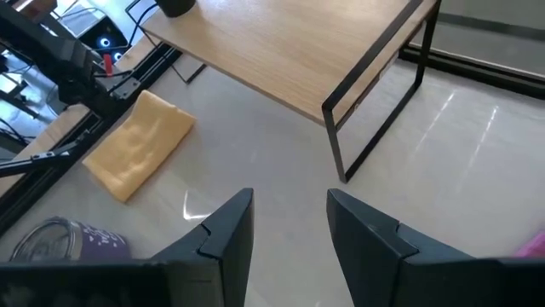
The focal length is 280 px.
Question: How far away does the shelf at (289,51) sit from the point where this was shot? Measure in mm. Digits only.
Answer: 331

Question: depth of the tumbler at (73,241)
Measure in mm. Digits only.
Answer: 354

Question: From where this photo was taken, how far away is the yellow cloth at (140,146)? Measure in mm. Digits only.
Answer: 515

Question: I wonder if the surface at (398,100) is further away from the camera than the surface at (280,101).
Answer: yes

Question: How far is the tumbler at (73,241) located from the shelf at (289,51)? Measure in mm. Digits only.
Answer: 364

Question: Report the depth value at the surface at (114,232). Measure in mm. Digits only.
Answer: 466

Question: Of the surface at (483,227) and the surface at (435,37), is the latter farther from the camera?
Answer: yes

